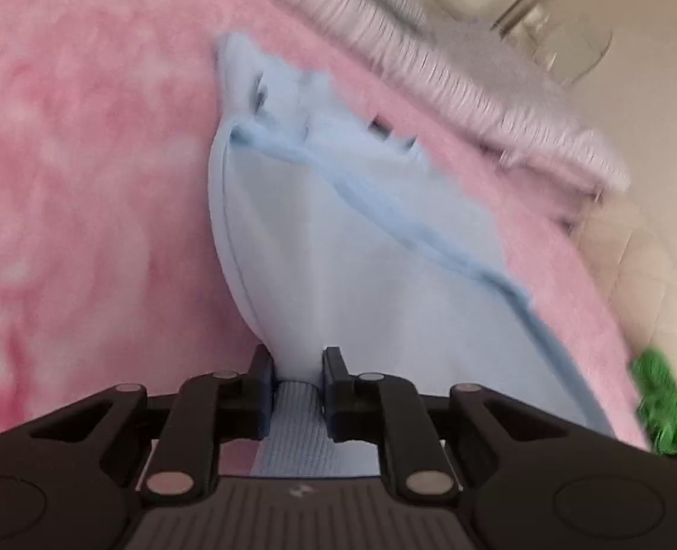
In this image, the ridged pale lilac quilt @ [369, 19] is behind the pink blanket @ [12, 138] by roughly fifty-six centimetres.
Compared with the point at [564, 321], the point at [471, 59] is farther from the lens by forty-one centimetres.
The point at [517, 118] is at a depth of ninety-three centimetres.
Checking the point at [273, 27] against the point at [567, 210], the farther from the camera turns out to be the point at [567, 210].
The real-world distance between the point at [611, 107] and the point at [517, 118] is approximately ninety-three centimetres.
Of the point at [611, 107] and the point at [396, 75], the camera is farther from the point at [611, 107].
